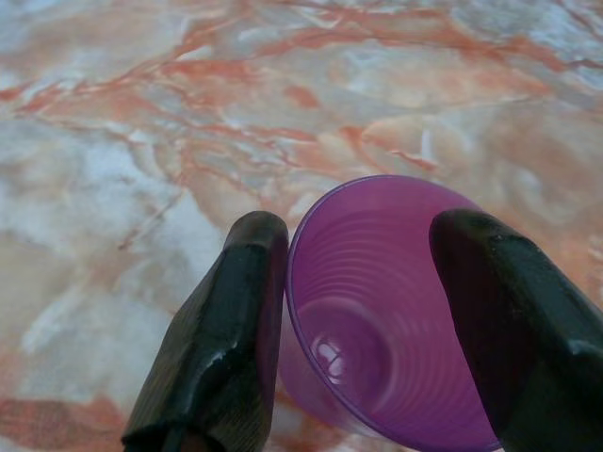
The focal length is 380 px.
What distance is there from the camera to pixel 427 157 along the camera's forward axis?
0.833 ft

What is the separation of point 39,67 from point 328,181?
194 millimetres

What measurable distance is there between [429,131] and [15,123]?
258 millimetres

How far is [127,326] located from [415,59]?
29.9 cm

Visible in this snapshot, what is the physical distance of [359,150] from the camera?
24.6 centimetres

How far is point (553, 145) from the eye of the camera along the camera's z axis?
0.290 metres

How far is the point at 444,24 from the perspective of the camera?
0.366m

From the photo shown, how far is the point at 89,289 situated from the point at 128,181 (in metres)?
0.062

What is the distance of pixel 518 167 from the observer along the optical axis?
0.266m

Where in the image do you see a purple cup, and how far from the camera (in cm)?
[386, 311], 16.1 cm

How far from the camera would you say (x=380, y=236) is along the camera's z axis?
0.444 ft

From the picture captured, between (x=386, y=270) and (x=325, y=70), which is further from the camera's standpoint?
(x=325, y=70)

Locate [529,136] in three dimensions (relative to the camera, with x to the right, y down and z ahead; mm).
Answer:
(181, -67, 290)

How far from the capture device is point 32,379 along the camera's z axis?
0.144 metres

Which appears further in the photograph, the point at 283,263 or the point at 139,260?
the point at 139,260

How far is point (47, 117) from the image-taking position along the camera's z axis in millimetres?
215

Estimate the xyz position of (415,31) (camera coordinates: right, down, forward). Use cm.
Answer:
(11.0, -17.7, 34.8)
